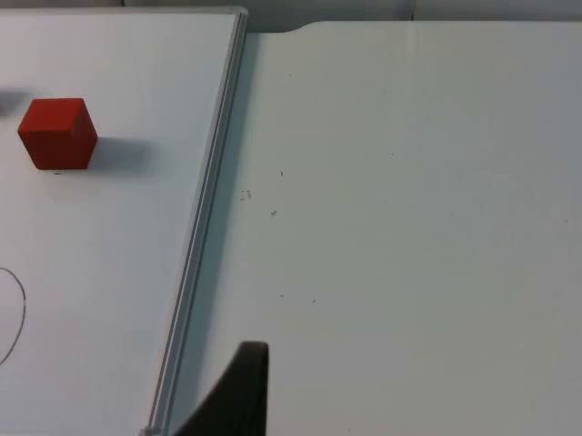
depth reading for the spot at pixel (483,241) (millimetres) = 486
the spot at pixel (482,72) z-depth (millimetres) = 644
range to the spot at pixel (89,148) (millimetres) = 555
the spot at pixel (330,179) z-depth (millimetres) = 543
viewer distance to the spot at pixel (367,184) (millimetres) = 535
